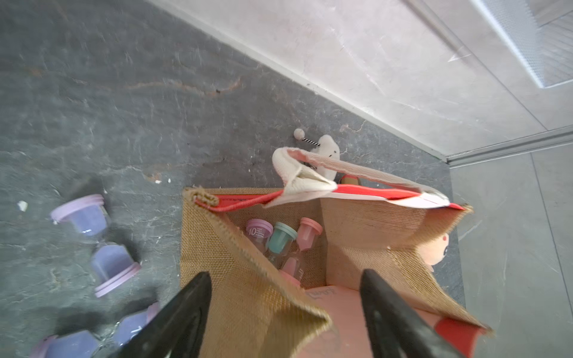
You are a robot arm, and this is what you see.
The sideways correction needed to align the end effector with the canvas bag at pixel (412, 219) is 129 mm right.
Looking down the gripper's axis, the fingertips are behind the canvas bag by 99 mm.
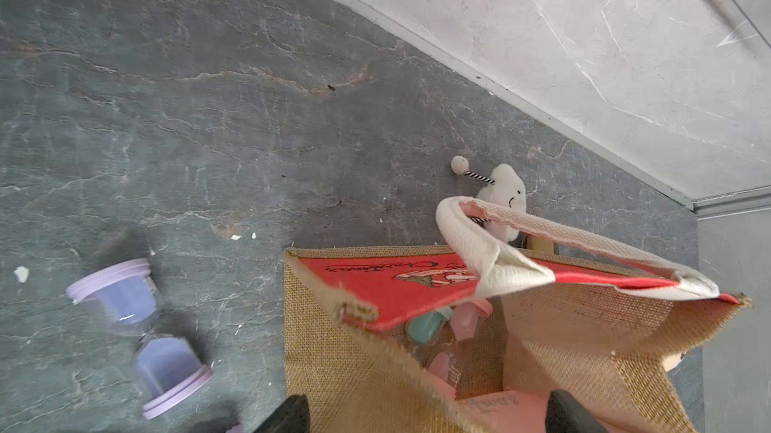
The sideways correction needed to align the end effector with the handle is 29 mm right.
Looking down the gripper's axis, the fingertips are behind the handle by 33 mm.
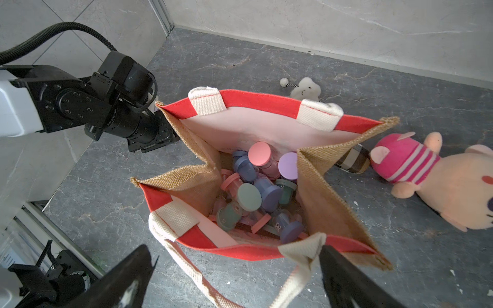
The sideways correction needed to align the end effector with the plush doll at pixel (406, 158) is 286 mm right.
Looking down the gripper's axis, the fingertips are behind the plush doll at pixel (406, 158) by 201 mm.
